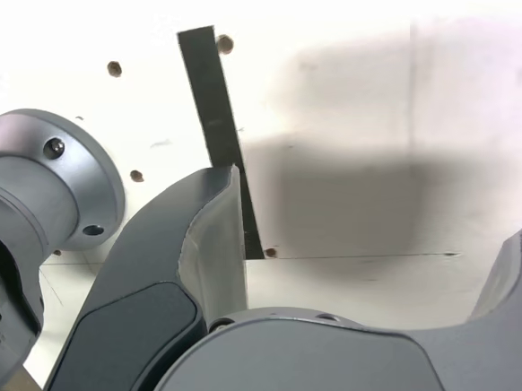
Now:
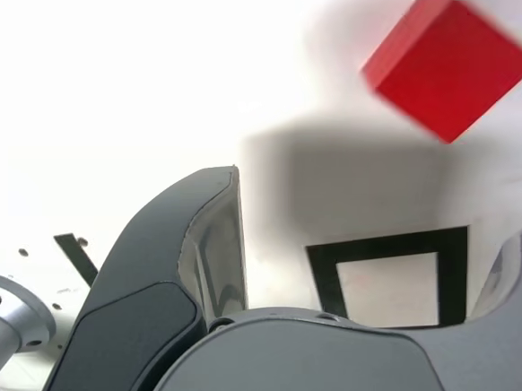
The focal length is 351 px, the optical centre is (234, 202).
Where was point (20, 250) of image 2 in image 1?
[110, 65]
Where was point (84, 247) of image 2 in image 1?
[224, 54]
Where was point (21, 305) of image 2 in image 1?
[92, 162]
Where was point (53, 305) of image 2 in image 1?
[132, 174]
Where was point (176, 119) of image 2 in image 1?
out of view
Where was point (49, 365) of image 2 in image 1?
[92, 281]
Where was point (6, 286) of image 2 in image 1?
[73, 132]
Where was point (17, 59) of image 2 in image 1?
out of view
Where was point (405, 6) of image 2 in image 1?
out of view
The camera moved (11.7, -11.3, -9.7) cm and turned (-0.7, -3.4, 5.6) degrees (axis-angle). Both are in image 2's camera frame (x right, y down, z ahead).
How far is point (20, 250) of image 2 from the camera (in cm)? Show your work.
In image 1: (110, 65)
Lens distortion: small
With the camera's turn undone = (110, 65) rotated by (0.7, 3.4, -5.6) degrees = (120, 74)
Shift in y = 74 − 250 = -176 px
Pixels from centre = 74 − 202 = -128 px
Depth = (focal length × move down − pixels from centre × move ahead) ÷ shift = (351 × (-11.3) − (-128) × (-9.7)) ÷ (-176) = (-3966.3 − 1241.6) ÷ (-176) = -5207.9 ÷ (-176) = 29.6 cm
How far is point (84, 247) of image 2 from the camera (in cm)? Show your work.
In image 1: (224, 54)
Lens distortion: small
With the camera's turn undone = (224, 54) rotated by (0.7, 3.4, -5.6) degrees = (230, 50)
Shift in y = 50 − 247 = -197 px
Pixels from centre = 50 − 202 = -152 px
Depth = (focal length × move down − pixels from centre × move ahead) ÷ shift = (351 × (-11.3) − (-152) × (-9.7)) ÷ (-197) = (-3966.3 − 1474.4) ÷ (-197) = -5440.7 ÷ (-197) = 27.6 cm
